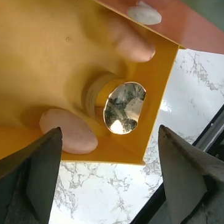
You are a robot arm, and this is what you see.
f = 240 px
Check whether the spot at pixel (144, 116) lies at a greater depth than the spot at pixel (207, 156). Return a boolean. Answer: true
Say how far the spot at pixel (31, 209) is from the gold-rimmed round jar located at (124, 107). No need to be exact. Answer: 0.15 m or so.
Which is further into the scene, the spot at pixel (31, 209) or the gold-rimmed round jar located at (124, 107)? Answer: The gold-rimmed round jar located at (124, 107) is further.
What is the true 3D distance from the spot at pixel (144, 116) to the spot at pixel (162, 67)? No need to be exact. Answer: About 0.06 m, straight-line.
which one is more distant the spot at pixel (22, 187) or the spot at pixel (215, 16) Answer: I think the spot at pixel (215, 16).
Measure how far the spot at pixel (207, 156) and the spot at pixel (22, 187) are from each other. No need to be exact. Answer: 0.07 m
Quick one: depth of the spot at pixel (142, 110)? No need to be exact. Answer: Looks like 0.26 m.
